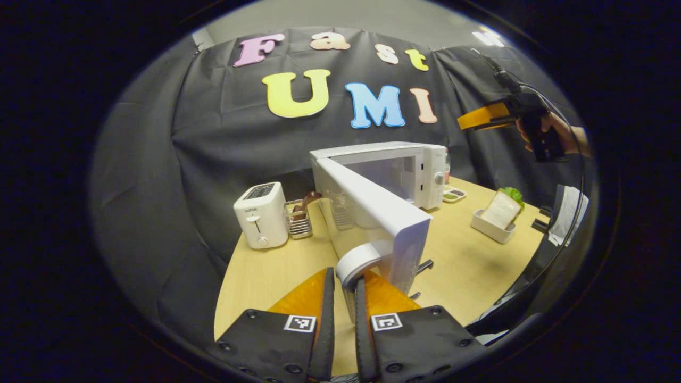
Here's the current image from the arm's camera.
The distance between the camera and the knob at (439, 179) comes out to 0.542 m.
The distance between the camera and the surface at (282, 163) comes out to 0.747 m.
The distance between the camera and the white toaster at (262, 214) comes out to 0.442 m.
